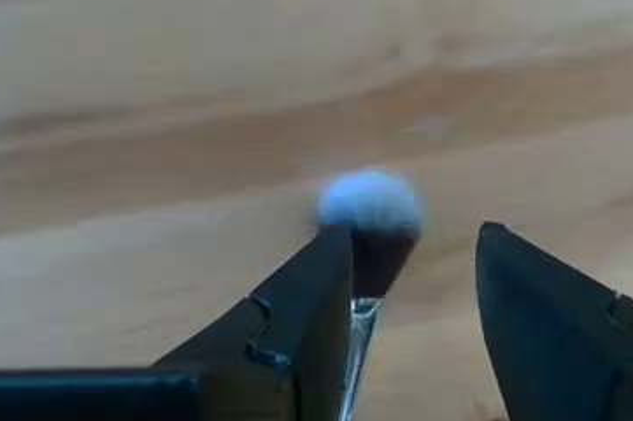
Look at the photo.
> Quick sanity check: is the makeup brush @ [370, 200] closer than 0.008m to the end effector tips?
no
